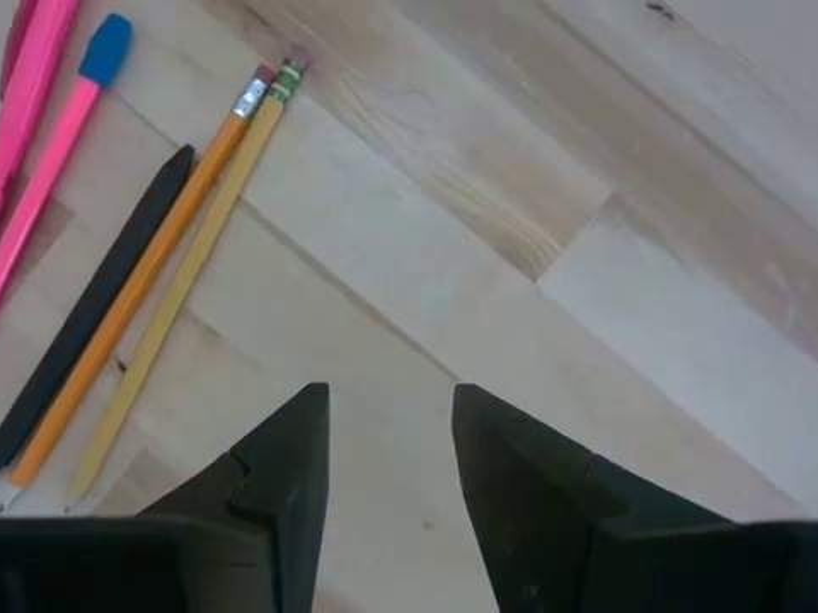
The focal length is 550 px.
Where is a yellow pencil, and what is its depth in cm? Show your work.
Position in the image: (288, 79)
Opposite edges: (66, 505), (302, 50)
Apparent size = √((302 - 66)² + (505 - 50)²) = 513 px
Physical size ≈ 19.2 cm
Distance from the camera = focal length × physical size / apparent size = 550 × 19.2 / 513 = 20.6 cm
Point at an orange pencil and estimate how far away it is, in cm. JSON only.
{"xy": [162, 244], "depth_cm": 20.0}
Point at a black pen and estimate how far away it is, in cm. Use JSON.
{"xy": [118, 264], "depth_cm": 20.0}
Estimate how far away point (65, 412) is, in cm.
20.5
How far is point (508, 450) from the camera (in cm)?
7.8
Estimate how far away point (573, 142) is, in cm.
19.8
